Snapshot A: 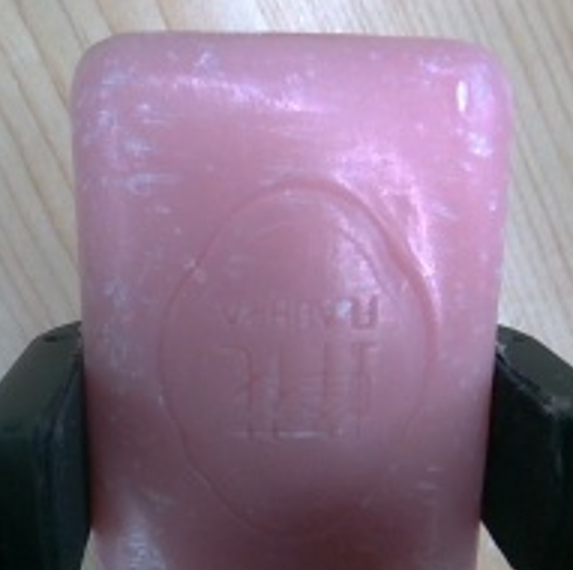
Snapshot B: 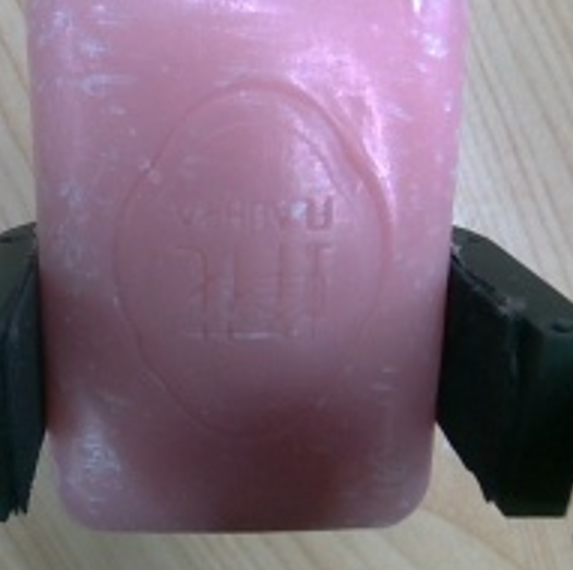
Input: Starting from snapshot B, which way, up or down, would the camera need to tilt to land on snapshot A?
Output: Up
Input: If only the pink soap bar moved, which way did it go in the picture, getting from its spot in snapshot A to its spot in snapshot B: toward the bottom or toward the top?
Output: Toward the top
